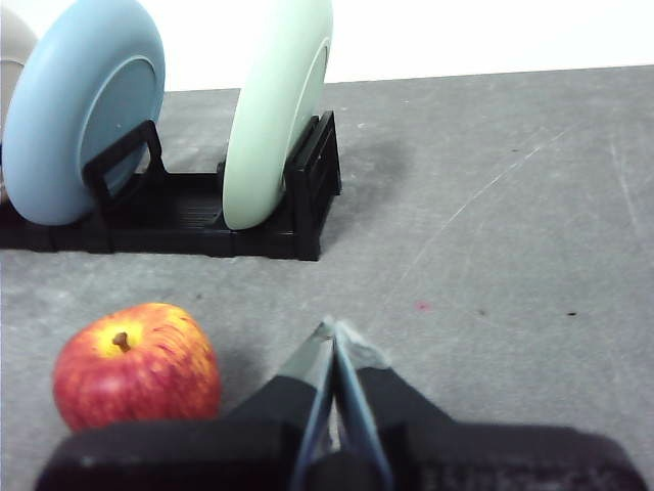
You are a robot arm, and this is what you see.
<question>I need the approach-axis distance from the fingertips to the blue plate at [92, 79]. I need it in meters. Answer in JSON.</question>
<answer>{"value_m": 0.222}</answer>
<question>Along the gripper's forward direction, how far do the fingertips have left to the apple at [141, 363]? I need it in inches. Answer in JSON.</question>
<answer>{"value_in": 2.2}</answer>
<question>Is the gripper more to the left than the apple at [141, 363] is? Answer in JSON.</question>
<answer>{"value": false}</answer>
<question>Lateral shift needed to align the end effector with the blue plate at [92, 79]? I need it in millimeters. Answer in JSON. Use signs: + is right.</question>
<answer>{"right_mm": -166}</answer>
